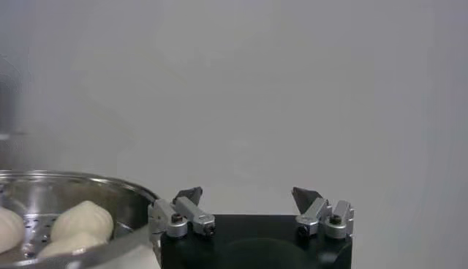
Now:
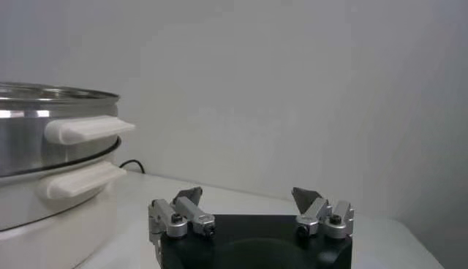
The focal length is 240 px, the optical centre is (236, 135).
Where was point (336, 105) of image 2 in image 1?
[437, 228]
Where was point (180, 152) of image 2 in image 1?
hidden
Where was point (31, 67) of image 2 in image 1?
[101, 137]
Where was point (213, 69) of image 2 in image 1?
[273, 161]
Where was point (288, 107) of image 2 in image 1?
[365, 218]
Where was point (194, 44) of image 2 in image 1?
[254, 131]
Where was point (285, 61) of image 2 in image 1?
[362, 161]
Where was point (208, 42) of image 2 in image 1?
[270, 130]
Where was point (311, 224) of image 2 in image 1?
on the gripper
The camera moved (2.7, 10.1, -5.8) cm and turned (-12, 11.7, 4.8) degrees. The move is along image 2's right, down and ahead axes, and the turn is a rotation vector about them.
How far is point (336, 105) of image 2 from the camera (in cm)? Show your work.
In image 1: (437, 228)
Lens distortion: small
Corrected for the turn = (437, 228) rotated by (12, -11.7, -4.8) degrees = (362, 154)
Shift in y = 154 − 105 = 49 px
Pixels from centre = 154 − 135 = 19 px
Depth = (focal length × move down − pixels from centre × move ahead) ÷ shift = (240 × 10.1 − 19 × (-5.8)) ÷ 49 = (2424 − (-110.2)) ÷ 49 = 2534.2 ÷ 49 = 51.7 cm
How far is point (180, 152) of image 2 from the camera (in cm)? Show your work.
In image 1: hidden, so can't triangulate
Depth by eye ≈ 61.9 cm
